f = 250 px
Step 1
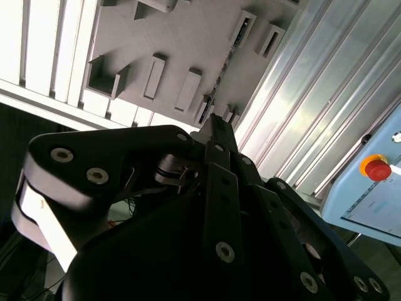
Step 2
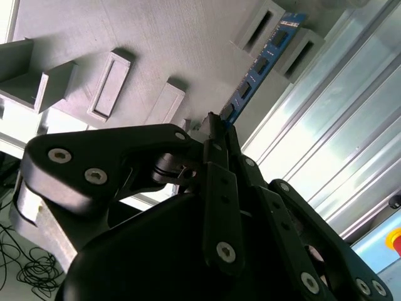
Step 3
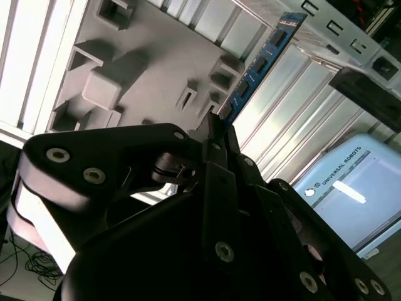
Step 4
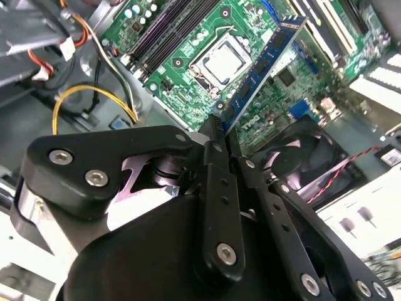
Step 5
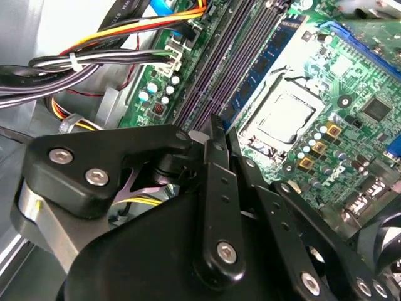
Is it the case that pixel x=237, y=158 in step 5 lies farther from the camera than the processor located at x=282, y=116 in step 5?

no

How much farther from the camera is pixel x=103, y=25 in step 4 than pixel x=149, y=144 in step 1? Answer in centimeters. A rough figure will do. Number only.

18

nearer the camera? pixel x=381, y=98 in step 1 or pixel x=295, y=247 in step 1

pixel x=295, y=247 in step 1

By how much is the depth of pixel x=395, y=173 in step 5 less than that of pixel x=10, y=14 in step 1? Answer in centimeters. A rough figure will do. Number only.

8

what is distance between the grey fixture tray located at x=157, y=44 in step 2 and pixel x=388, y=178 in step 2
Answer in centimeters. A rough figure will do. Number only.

27

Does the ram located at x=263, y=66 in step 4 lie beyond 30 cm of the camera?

no

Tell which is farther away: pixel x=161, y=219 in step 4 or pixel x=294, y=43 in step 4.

pixel x=294, y=43 in step 4

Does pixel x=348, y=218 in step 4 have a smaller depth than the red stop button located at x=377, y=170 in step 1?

no

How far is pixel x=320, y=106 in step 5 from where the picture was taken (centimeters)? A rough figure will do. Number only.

20

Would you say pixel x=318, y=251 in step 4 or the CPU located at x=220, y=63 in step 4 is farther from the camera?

CPU located at x=220, y=63 in step 4

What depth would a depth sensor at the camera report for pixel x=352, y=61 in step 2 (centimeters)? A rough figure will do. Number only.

20

